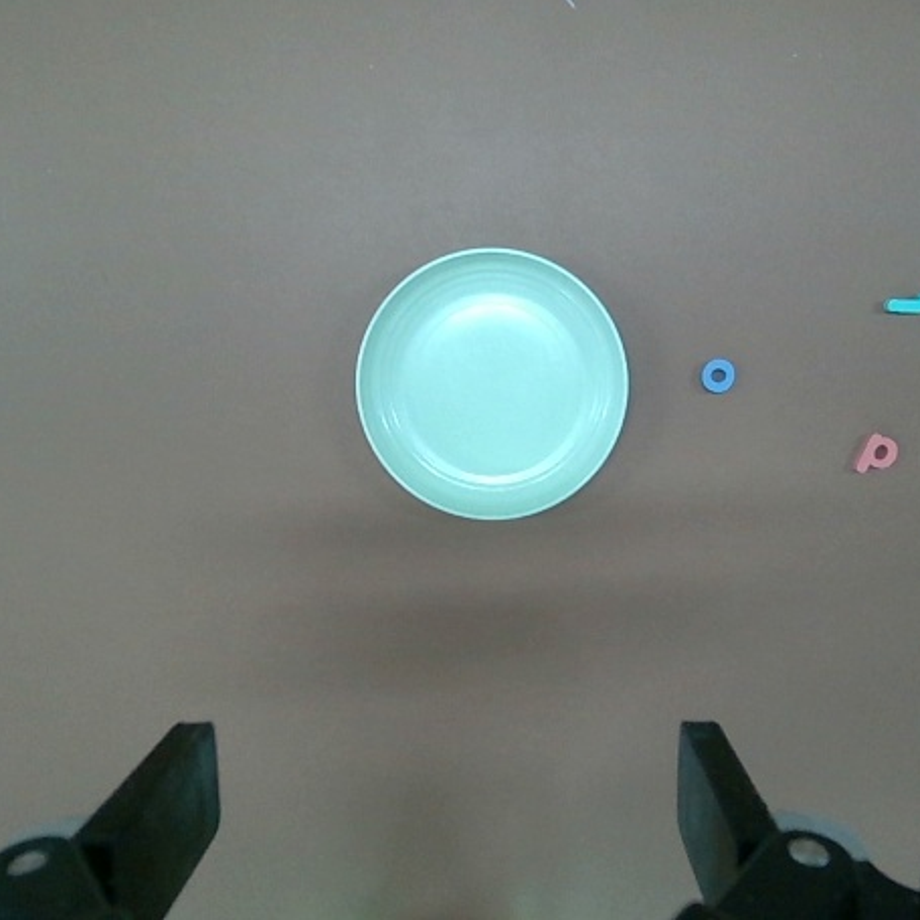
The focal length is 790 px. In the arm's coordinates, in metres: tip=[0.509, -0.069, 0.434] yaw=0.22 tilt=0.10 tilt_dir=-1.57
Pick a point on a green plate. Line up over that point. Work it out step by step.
Green plate: at (490, 383)
Going straight down, the gripper lands at: (498, 420)
Error right in the picture: about -0.005 m
Error up in the picture: about 0.028 m
Picture right, in the arm's axes = (cos(yaw), sin(yaw)) = (cos(0.22), sin(0.22)) = (0.976, 0.218)
Picture up, in the arm's axes = (-sin(yaw), cos(yaw)) = (-0.218, 0.976)
Move = error right * picture right + error up * picture up = -0.005 * (0.976, 0.218) + 0.028 * (-0.218, 0.976) = (-0.011, 0.026) m
Goal = tip + move = (0.509, -0.069) + (-0.011, 0.026) = (0.498, -0.043) m
Length of the move = sqrt((-0.011)^2 + 0.026^2) = 0.028 m
Already lined up (within 0.02 m)? 0.028 >= 0.02, so no
